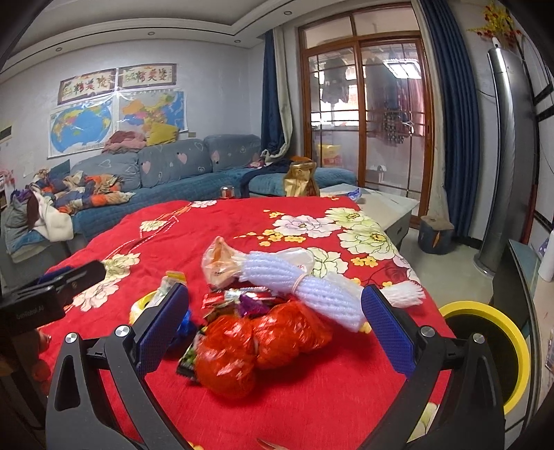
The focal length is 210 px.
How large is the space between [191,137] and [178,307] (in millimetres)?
3111

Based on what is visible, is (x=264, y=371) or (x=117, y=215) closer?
(x=264, y=371)

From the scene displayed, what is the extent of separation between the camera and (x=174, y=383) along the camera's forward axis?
15.1 cm

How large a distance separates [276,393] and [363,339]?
0.370 feet

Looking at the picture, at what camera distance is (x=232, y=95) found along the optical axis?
287.0cm

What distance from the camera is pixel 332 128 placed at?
243.6 centimetres

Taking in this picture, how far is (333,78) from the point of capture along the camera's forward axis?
2.155m

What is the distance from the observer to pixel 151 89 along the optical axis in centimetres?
204.4

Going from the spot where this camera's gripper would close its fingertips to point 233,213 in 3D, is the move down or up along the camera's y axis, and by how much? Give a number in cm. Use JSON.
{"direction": "up", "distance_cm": 7.9}

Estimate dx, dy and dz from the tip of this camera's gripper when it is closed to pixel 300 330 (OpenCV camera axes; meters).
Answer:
(0.021, 0.059, 0.050)

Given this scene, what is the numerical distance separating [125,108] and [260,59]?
2178 mm

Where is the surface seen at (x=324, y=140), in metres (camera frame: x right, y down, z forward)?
(0.643, -1.136, 2.581)

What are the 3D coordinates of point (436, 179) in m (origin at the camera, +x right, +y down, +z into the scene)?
(1.409, -0.418, 1.437)

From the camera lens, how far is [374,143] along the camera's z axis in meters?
2.121

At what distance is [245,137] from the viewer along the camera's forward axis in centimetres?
293.8

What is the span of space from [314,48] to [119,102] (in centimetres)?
266.3

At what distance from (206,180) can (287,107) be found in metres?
1.445

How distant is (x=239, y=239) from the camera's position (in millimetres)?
446

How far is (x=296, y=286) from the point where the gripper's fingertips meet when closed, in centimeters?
9.4

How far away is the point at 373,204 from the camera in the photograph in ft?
3.886

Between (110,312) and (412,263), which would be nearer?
(110,312)

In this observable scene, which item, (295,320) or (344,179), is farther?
(344,179)

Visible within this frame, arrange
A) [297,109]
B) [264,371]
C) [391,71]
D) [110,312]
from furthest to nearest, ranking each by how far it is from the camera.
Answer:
[297,109] → [391,71] → [110,312] → [264,371]

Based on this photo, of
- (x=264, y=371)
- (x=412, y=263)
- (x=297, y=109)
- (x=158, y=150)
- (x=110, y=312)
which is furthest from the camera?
(x=297, y=109)

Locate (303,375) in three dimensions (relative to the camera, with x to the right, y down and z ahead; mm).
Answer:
(27, 144, 169)

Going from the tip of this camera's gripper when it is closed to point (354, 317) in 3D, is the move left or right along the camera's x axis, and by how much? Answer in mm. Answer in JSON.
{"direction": "right", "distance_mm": 74}

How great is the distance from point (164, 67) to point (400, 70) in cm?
300.8
